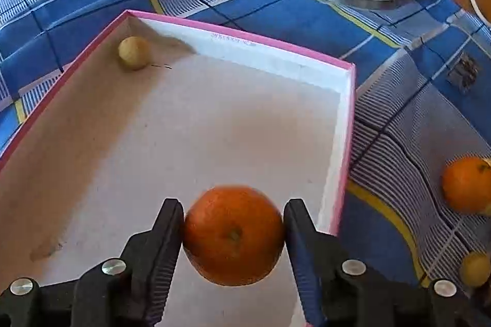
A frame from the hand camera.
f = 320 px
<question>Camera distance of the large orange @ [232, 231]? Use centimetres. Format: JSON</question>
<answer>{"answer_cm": 10.2}</answer>
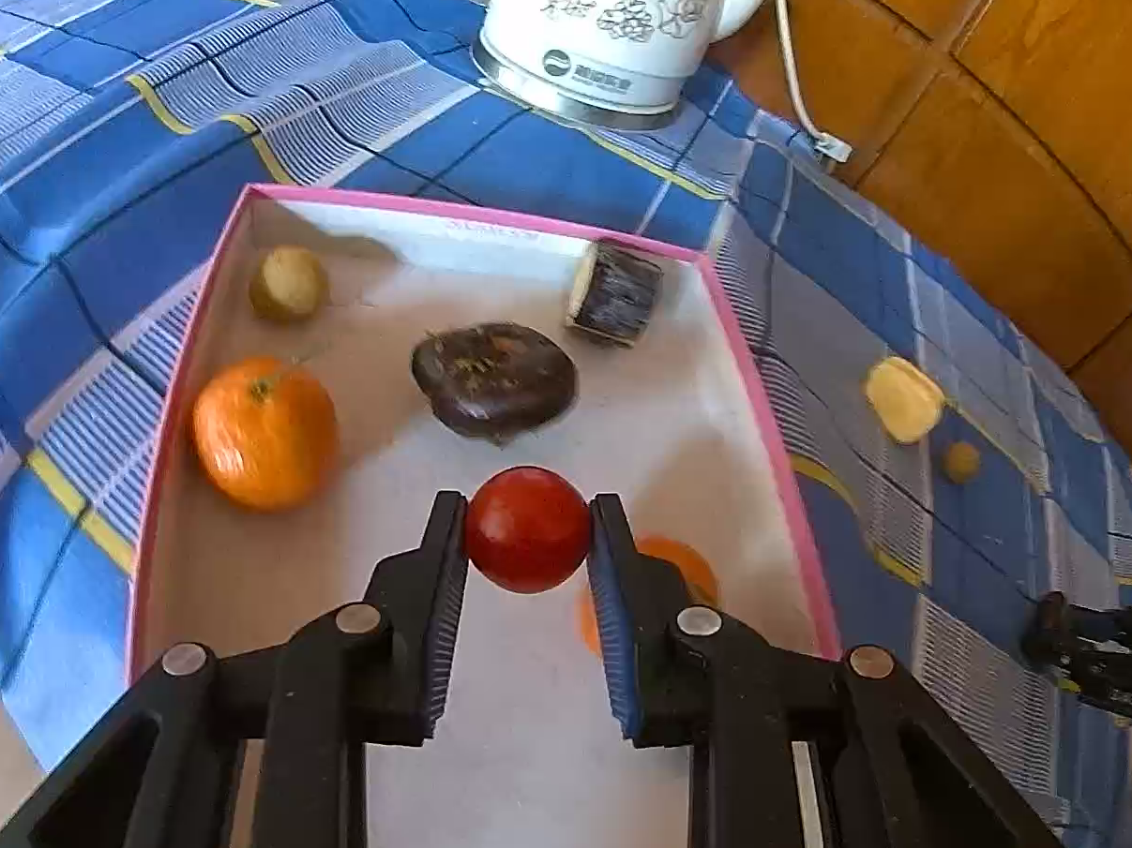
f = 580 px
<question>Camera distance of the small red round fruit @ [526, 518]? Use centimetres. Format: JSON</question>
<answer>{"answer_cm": 10.5}</answer>
